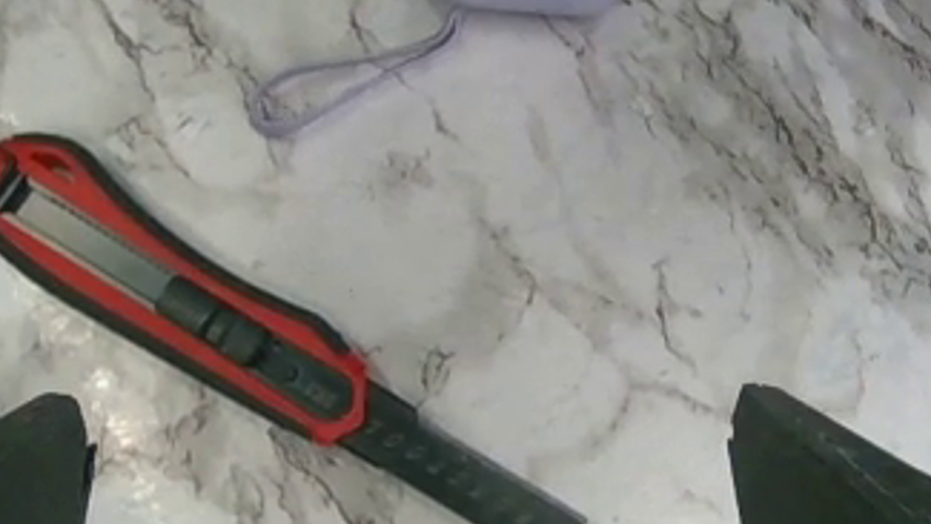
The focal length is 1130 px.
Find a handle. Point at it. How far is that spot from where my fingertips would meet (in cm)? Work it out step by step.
Where the fingertips would meet: pixel (405, 418), depth ≈ 14.9 cm
Handle: pixel (32, 193), depth ≈ 33.1 cm
Ahead = object depth − fingertip depth = 33.1 − 14.9 = 18.2 cm
Right of the fingertips ≈ -11.7 cm
Down from the fingertips ≈ -4.2 cm
Distance = √(ahead² + right² + down²) = √(18.2² + (-11.7)² + (-4.2)²) = 22.0 cm
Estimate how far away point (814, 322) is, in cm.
33.4
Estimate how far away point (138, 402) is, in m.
0.333
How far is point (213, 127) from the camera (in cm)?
35.2
